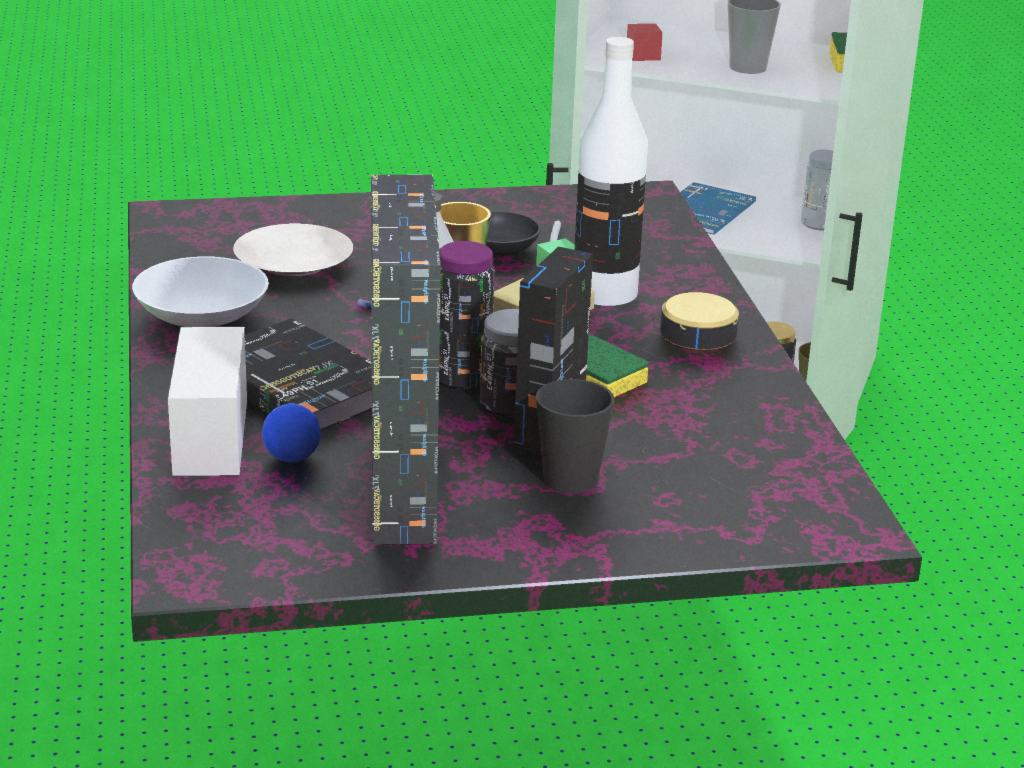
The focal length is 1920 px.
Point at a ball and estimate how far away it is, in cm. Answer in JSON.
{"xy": [291, 433], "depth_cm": 182.9}
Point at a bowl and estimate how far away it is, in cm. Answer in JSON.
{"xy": [200, 290], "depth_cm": 218.1}
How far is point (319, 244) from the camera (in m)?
2.306
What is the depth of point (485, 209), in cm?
218.9
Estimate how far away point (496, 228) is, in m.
2.359
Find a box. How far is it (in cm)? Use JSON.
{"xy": [208, 401], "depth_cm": 179.8}
